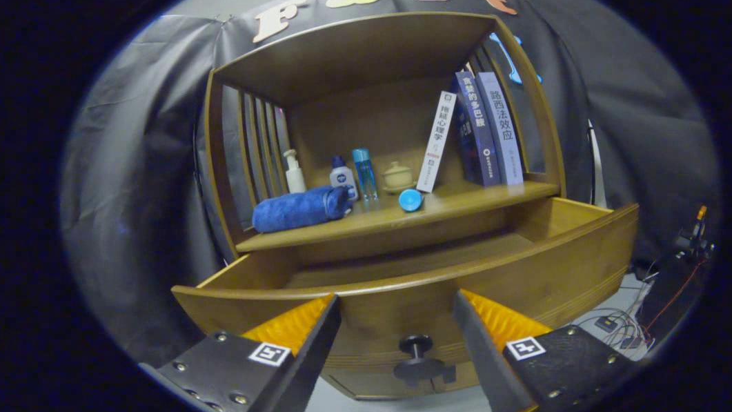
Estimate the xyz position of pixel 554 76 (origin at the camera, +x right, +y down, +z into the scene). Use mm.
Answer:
(725, -624, 508)

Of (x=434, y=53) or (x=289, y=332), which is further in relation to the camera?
(x=434, y=53)

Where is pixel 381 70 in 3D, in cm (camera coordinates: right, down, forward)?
(2.6, -39.5, 47.4)

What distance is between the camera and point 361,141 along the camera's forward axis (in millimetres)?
608

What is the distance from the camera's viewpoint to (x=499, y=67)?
0.31 metres

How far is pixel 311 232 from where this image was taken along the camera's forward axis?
1.076 feet

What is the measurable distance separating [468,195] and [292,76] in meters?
0.48

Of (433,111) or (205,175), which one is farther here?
(205,175)

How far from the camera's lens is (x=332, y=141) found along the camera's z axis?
0.62 m

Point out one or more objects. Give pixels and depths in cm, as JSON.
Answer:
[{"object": "rolled blue towel", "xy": [301, 209], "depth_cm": 36.4}, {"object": "small jar", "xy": [399, 175], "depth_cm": 51.5}, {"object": "cabinet", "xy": [378, 50], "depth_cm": 36.8}, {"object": "blue cap", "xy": [410, 199], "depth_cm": 30.1}]

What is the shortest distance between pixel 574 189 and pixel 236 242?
112.6 cm

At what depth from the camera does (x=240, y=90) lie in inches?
15.41

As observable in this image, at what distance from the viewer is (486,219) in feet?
1.38

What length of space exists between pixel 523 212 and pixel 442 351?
1.074 ft

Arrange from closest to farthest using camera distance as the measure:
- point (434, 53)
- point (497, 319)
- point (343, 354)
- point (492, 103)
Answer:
1. point (497, 319)
2. point (343, 354)
3. point (492, 103)
4. point (434, 53)

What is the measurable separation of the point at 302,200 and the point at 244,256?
0.484 ft

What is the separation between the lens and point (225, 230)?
32.0cm

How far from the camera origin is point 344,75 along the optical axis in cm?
47.8
